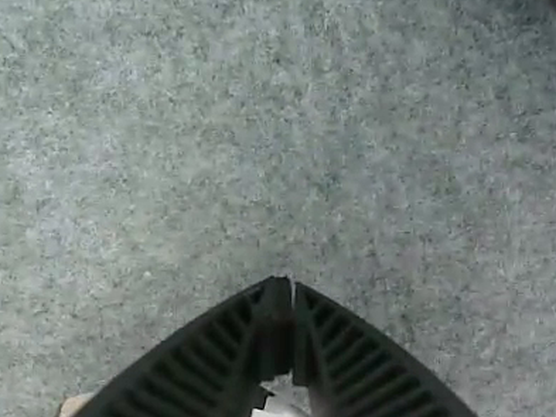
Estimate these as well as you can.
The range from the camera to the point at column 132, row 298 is 236 millimetres.
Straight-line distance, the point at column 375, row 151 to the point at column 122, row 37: 92 millimetres.
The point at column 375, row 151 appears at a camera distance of 217 millimetres.
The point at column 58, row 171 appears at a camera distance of 226 millimetres.
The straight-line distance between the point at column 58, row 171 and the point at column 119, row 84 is 38 millimetres.
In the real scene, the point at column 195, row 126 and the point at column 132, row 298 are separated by 67 millimetres, point to point.
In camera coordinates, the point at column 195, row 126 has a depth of 218 millimetres.
